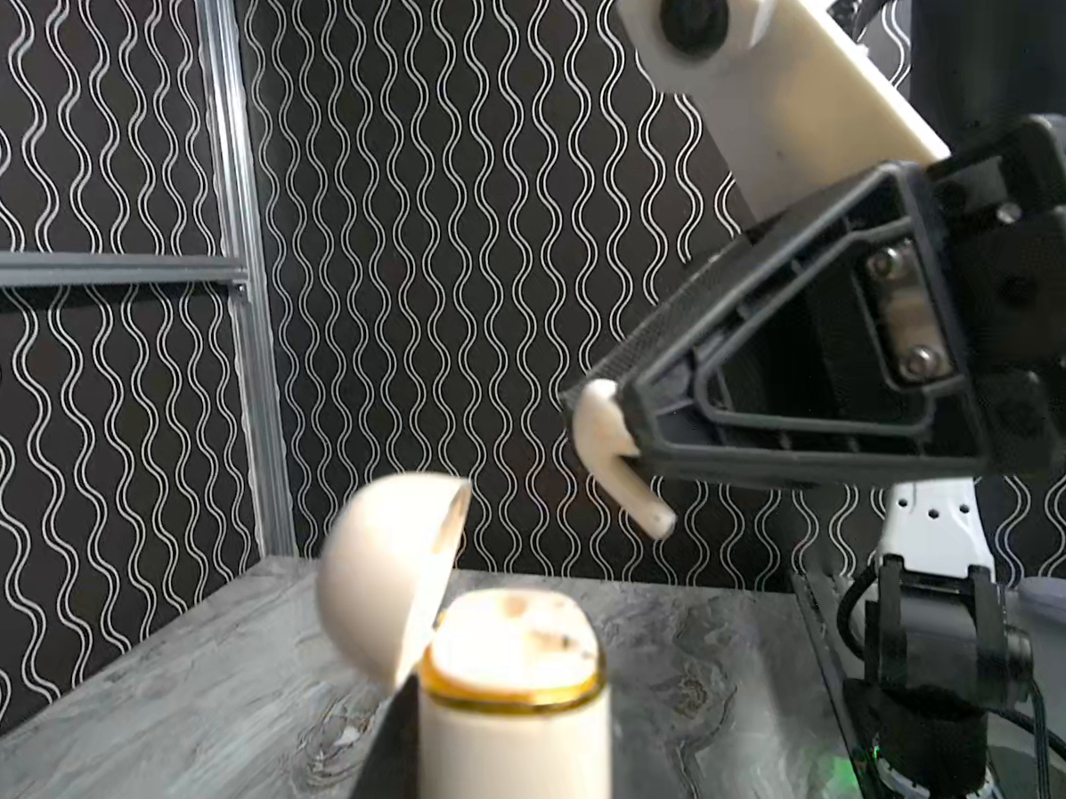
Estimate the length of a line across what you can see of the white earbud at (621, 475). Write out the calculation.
Physical size ≈ 3.2 cm
Edge pixels: (583, 389), (648, 536)
Apparent size = √((648 - 583)² + (536 - 389)²) = 161 px
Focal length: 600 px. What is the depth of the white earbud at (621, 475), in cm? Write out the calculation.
Depth = focal length · physical size / apparent size = 600 · 3.2 / 161 = 11.9 cm
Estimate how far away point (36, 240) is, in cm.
62.0
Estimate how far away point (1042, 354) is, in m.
0.124
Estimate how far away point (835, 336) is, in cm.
13.7
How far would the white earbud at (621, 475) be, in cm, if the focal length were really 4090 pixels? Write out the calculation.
Depth = focal length · physical size / apparent size = 4090 · 3.2 / 161 = 81.3 cm
